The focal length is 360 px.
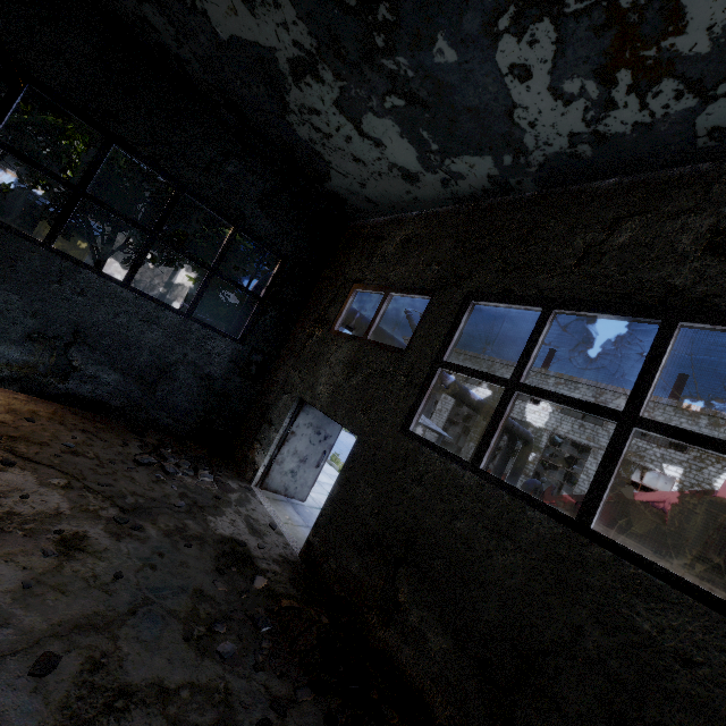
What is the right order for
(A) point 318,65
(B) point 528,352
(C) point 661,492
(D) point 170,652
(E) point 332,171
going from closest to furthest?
(D) point 170,652 < (B) point 528,352 < (A) point 318,65 < (E) point 332,171 < (C) point 661,492

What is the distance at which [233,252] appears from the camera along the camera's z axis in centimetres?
1406

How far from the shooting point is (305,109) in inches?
254

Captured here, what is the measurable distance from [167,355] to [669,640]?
348 inches

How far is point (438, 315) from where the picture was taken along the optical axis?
6043 millimetres

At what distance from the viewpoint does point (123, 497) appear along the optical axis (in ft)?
17.1

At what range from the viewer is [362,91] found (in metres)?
5.45

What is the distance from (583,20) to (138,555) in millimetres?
7257

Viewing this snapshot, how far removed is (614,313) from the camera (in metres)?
4.13

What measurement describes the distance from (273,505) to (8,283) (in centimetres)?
637

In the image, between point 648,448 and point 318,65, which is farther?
point 648,448

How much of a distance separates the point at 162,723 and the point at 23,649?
1.19 m

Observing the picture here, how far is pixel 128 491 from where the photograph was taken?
17.8ft

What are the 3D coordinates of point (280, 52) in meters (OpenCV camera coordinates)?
(-1.25, -4.70, 5.50)

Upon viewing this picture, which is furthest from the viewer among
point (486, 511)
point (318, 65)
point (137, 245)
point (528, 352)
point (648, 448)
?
point (648, 448)

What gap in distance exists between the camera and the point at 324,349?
26.6 ft

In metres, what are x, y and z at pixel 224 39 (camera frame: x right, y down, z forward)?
(-2.22, -5.17, 5.80)

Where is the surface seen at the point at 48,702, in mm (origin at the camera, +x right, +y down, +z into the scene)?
(-2161, 2333, 2492)

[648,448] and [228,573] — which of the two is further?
[648,448]

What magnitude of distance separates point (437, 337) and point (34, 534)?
5.54 metres

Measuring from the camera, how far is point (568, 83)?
3.98 m

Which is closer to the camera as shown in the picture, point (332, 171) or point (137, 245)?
point (332, 171)

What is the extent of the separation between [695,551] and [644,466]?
17682 millimetres
